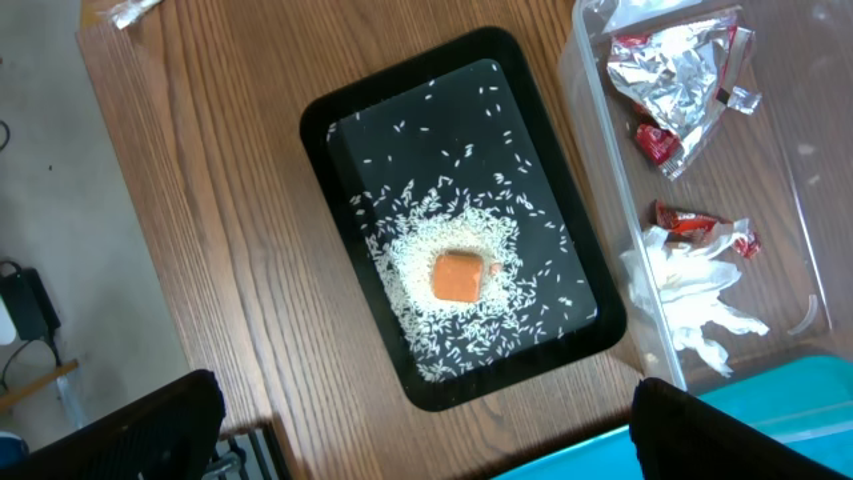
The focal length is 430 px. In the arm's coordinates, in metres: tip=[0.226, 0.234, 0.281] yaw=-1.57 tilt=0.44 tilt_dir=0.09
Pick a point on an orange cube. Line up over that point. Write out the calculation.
Orange cube: at (457, 272)
Going straight down, the gripper lands at: (439, 275)
Error right in the picture ≈ 0.015 m
Error up in the picture ≈ 0.003 m
Picture right, in the arm's axes = (cos(yaw), sin(yaw)) = (cos(-1.57), sin(-1.57)) = (0.001, -1.000)
Picture up, in the arm's axes = (-sin(yaw), cos(yaw)) = (1.000, 0.001)
Move = error right × picture right + error up × picture up = 0.015 × (0.001, -1.000) + 0.003 × (1.000, 0.001) = (0.003, -0.015) m
Target = tip + move = (0.226, 0.234) + (0.003, -0.015) = (0.229, 0.219) m
Distance to move = √(0.003² + (-0.015)²) = 0.015 m
Lined up already (within 0.02 m)? 0.015 < 0.02, so yes
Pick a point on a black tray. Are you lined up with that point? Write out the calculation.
Black tray: at (489, 46)
Going straight down, the gripper lands at: (439, 275)
Error right in the picture ≈ 0.041 m
Error up in the picture ≈ 0.194 m
Picture right, in the arm's axes = (cos(yaw), sin(yaw)) = (cos(-1.57), sin(-1.57)) = (0.001, -1.000)
Picture up, in the arm's axes = (-sin(yaw), cos(yaw)) = (1.000, 0.001)
Move = error right × picture right + error up × picture up = 0.041 × (0.001, -1.000) + 0.194 × (1.000, 0.001) = (0.194, -0.041) m
Target = tip + move = (0.226, 0.234) + (0.194, -0.041) = (0.420, 0.193) m
Distance to move = √(0.194² + (-0.041)²) = 0.198 m
Lined up (within 0.02 m)? 0.198 ≥ 0.02, so no
